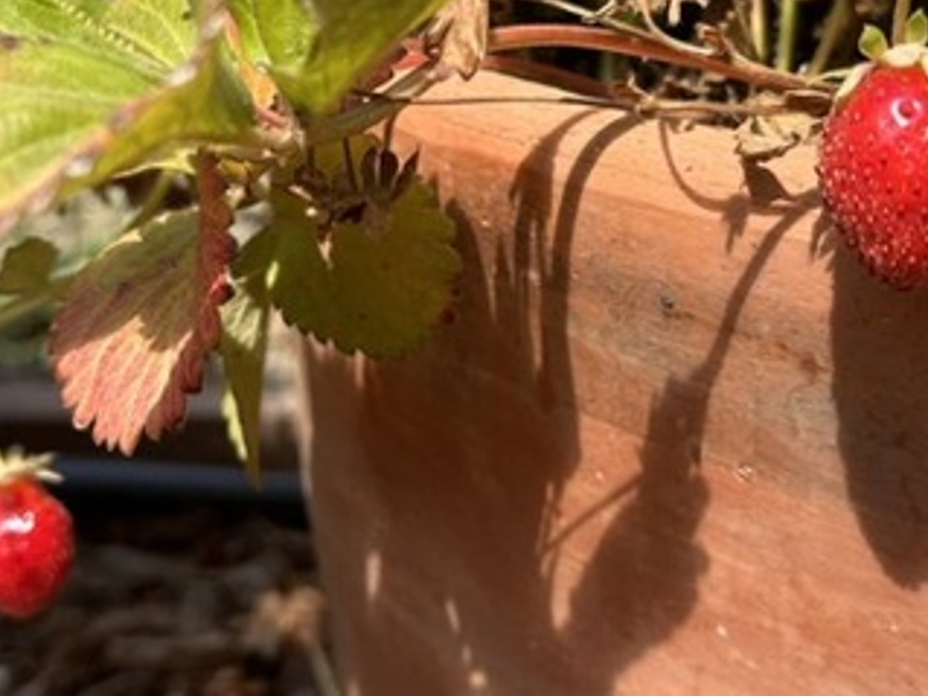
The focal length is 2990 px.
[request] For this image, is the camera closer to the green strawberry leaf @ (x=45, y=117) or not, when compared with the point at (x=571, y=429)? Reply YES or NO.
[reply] YES
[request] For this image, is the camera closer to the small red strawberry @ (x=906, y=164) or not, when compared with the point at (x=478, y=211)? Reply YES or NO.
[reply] YES
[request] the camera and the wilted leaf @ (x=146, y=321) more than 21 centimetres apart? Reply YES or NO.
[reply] YES
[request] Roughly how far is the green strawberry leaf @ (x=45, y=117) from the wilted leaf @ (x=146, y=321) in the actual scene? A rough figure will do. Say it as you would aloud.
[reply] Six centimetres
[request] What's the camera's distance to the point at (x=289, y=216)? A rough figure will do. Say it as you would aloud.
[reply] Thirty-seven centimetres
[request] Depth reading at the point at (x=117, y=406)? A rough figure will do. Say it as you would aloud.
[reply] Thirty-four centimetres
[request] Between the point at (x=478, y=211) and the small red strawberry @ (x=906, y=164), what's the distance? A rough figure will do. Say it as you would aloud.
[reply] Eight centimetres
